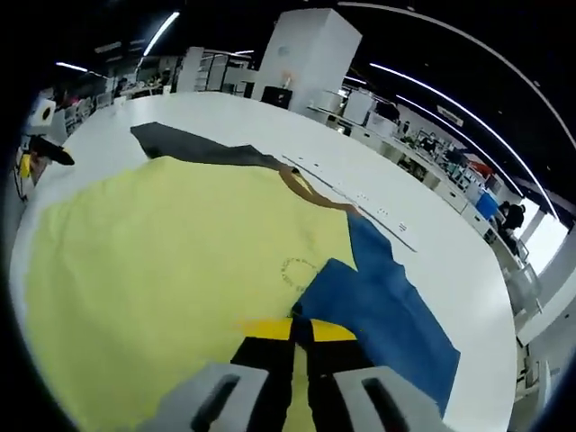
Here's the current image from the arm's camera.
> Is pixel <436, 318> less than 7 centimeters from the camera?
No
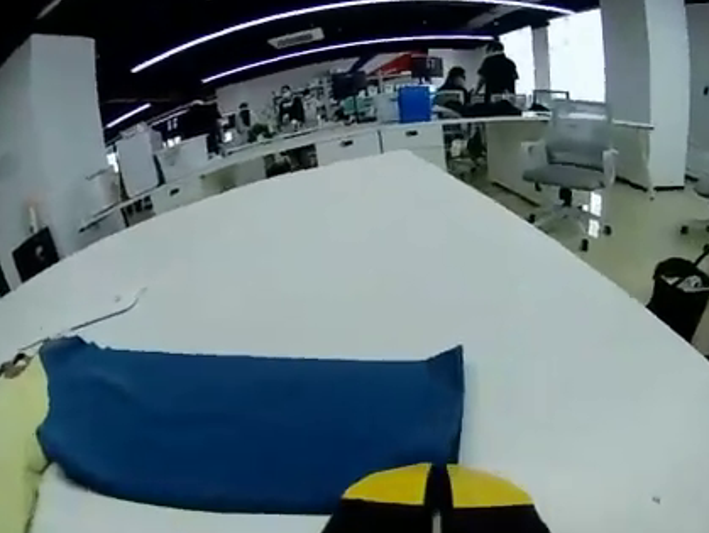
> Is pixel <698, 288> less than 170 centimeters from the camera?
Yes
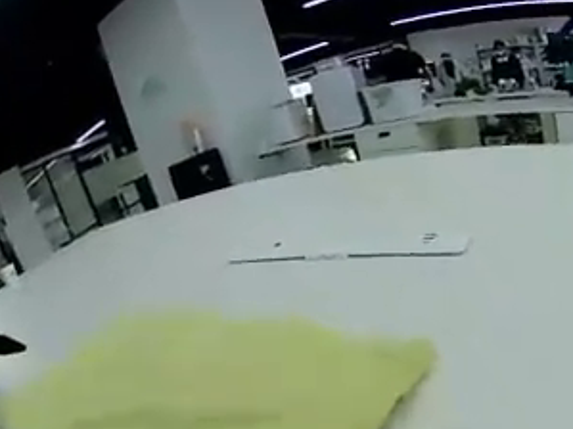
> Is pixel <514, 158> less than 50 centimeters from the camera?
No
